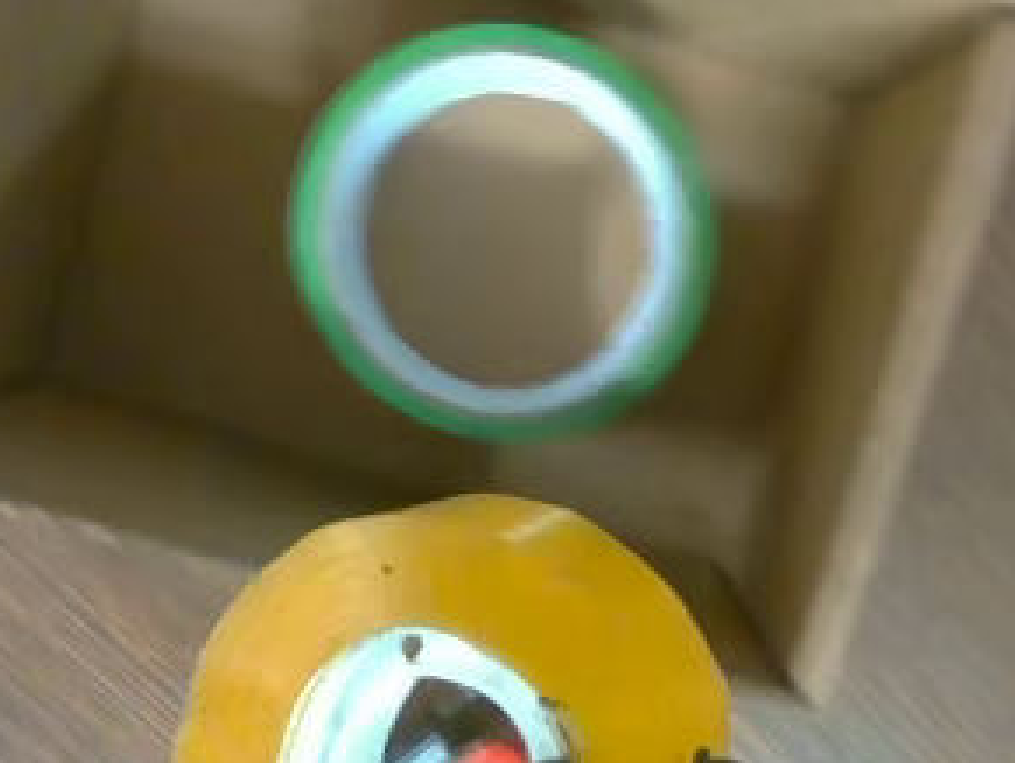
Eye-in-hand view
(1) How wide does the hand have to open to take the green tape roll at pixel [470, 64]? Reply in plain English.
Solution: My estimate is 3.7 in.
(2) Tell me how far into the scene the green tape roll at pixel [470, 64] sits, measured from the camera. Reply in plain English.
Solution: Around 9.7 in.
